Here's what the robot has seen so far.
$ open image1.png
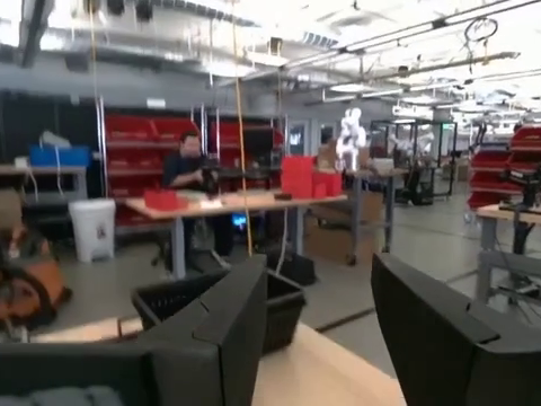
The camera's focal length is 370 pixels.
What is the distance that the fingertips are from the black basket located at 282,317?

28.2 cm

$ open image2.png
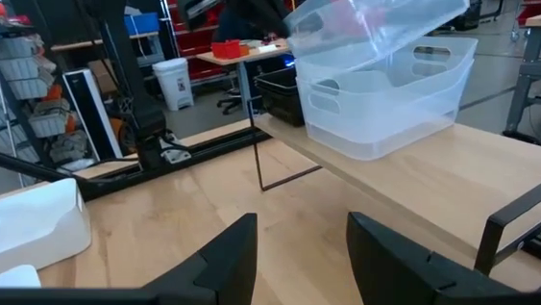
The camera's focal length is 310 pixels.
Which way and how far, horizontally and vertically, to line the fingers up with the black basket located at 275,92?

0.6 cm left; 0.2 cm up

